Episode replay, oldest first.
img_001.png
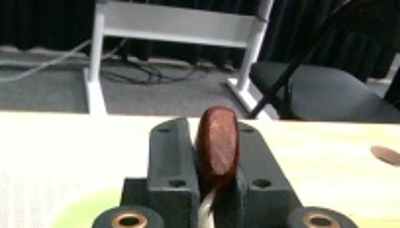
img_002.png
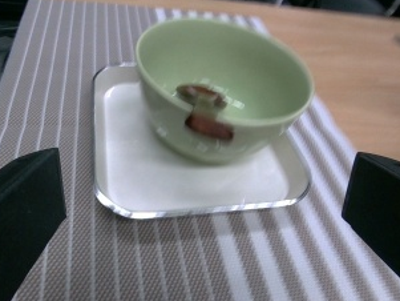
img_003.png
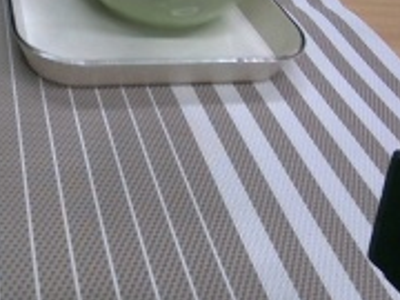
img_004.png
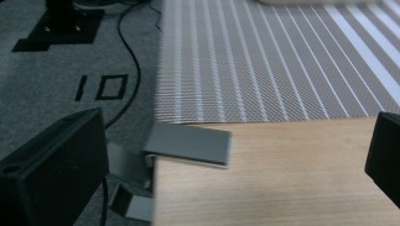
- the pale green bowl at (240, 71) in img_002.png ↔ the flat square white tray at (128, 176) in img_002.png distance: 0.13 m.
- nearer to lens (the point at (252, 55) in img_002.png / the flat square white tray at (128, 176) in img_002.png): The flat square white tray at (128, 176) in img_002.png.
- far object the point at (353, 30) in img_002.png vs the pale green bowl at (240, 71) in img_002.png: The point at (353, 30) in img_002.png.
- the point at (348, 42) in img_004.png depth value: 0.21 m.
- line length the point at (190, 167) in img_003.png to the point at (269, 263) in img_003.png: 0.05 m.
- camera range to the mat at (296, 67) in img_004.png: 0.19 m.
